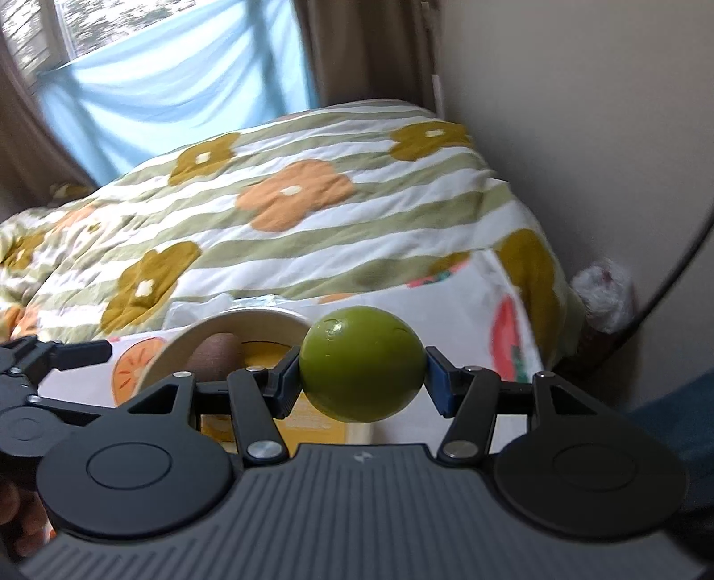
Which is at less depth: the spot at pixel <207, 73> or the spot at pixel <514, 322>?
spot at pixel <514, 322>
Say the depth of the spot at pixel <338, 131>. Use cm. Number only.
94.8
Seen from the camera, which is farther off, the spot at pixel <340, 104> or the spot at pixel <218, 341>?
spot at pixel <340, 104>
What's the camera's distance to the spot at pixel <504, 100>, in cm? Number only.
80.3
